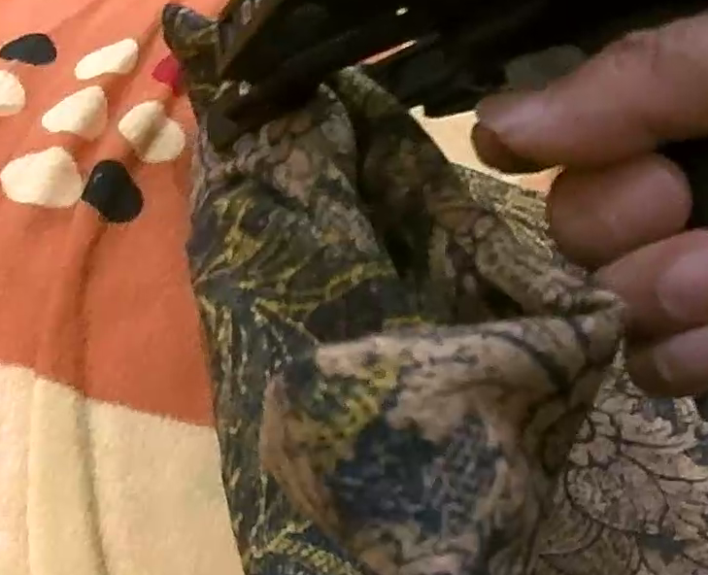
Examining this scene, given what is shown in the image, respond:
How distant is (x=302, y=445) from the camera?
0.074m

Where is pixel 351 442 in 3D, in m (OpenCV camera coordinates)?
(-0.001, 0.019, 0.072)

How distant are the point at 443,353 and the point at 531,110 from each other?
0.053 m

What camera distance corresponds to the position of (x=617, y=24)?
0.097 meters

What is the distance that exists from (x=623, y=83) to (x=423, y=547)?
0.079 meters

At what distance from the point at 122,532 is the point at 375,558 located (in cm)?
9.9

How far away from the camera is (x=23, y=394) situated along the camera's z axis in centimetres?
16.1

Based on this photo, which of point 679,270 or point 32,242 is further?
point 32,242

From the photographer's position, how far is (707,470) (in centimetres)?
19.0

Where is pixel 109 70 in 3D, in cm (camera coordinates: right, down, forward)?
(-12.3, -11.0, 26.5)

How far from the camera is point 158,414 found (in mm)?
171

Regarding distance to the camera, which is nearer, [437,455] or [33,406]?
[437,455]

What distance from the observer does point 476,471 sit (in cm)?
7.2

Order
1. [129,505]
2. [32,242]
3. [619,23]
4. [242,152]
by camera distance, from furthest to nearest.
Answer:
[32,242]
[242,152]
[129,505]
[619,23]

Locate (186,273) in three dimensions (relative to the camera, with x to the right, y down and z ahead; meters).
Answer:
(-0.061, -0.006, 0.213)

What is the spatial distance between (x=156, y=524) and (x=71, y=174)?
0.150 m

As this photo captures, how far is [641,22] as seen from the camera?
0.093 metres

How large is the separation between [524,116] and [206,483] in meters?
0.126

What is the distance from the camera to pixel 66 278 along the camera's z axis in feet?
0.638

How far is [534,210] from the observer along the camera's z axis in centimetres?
28.2

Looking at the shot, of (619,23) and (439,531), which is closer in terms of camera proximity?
(439,531)

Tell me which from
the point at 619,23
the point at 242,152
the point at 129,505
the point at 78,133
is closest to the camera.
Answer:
the point at 619,23
